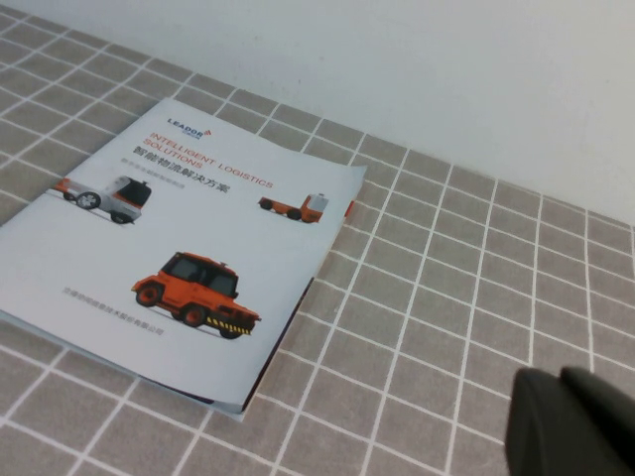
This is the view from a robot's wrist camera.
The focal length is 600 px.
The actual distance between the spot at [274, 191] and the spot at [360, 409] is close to 9 inches.
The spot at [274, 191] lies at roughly 21 inches from the camera.
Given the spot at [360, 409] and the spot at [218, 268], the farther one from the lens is the spot at [218, 268].
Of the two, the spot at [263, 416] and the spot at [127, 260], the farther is the spot at [127, 260].
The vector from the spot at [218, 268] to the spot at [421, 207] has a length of 8 inches.
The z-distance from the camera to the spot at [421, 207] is 22 inches.
